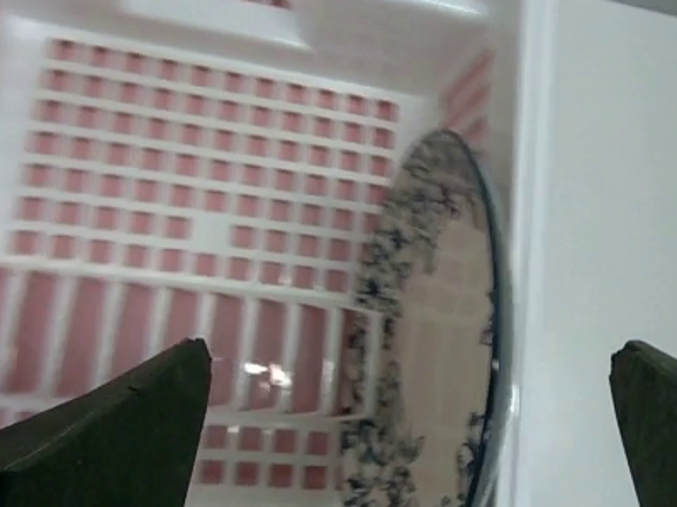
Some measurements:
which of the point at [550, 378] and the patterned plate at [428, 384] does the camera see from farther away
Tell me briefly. The point at [550, 378], I'd say.
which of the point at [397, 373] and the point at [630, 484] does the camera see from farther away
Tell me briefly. The point at [630, 484], I'd say.
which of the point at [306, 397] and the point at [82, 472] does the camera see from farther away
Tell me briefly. The point at [306, 397], I'd say.
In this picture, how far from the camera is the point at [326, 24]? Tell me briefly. 39.8 cm, roughly.
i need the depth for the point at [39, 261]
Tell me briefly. 40.2 cm.
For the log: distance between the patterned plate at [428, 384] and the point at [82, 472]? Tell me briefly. Roughly 23.5 cm.
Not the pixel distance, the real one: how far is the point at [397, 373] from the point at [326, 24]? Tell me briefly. About 20.7 cm, straight-line.
